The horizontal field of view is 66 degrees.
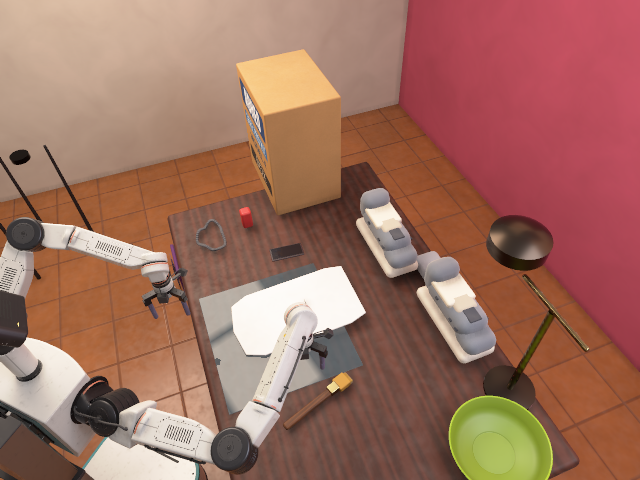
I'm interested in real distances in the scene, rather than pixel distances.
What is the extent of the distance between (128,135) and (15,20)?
0.992 metres

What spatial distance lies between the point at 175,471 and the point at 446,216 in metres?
2.309

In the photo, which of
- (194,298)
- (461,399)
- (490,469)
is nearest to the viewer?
(490,469)

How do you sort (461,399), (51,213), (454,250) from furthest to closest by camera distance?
(51,213) → (454,250) → (461,399)

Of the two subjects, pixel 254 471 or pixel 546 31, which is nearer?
pixel 254 471

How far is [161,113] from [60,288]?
56.24 inches

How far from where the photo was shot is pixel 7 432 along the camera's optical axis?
122.7 cm

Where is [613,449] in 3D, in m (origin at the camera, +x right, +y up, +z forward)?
(1.403, -1.001, 2.349)

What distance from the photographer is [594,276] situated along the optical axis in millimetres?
2719

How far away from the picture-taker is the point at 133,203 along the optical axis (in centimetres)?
361.1

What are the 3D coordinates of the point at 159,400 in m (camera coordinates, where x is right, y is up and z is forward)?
(-0.844, -0.844, 2.584)

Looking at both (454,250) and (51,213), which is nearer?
(454,250)

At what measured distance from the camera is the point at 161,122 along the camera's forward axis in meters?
3.684

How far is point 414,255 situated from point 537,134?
52.80 inches

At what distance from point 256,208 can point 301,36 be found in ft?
5.830

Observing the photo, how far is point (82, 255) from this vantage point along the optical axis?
3284mm

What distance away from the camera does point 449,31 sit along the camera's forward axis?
10.964 feet

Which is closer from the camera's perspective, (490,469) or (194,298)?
(490,469)

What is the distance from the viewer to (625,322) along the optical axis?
2.602 meters

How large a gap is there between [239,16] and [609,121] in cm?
237.7

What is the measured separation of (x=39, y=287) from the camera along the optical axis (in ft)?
10.214

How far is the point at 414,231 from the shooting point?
2319 millimetres

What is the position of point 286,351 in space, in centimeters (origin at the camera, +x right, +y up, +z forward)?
(-9.2, -30.7, 135.3)
